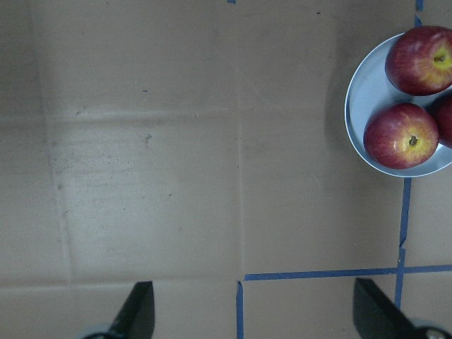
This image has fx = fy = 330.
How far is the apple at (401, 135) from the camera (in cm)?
38.5
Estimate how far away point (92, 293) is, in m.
0.476
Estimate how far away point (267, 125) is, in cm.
43.4
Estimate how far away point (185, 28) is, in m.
0.408
